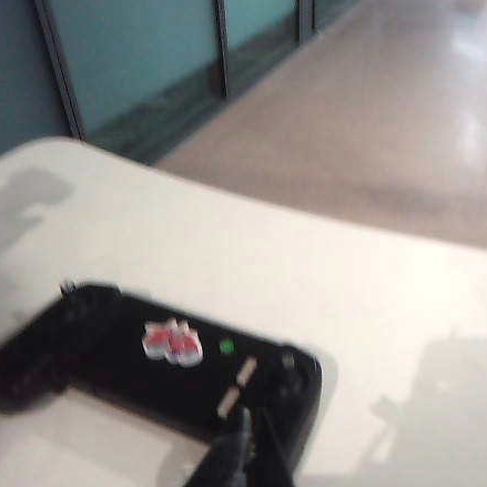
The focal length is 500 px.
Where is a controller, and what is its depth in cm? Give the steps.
Pixel: (171, 365)
Opposite edges: (9, 339), (318, 402)
Span in the image = √((318 - 9)² + (402 - 339)²) = 315 px
Physical span ≈ 21.4 cm
Depth = focal length × physical span / span in the image = 500 × 21.4 / 315 = 34.0 cm
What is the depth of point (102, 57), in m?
1.617
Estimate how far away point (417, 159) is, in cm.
201.6
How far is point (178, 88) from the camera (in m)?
2.048
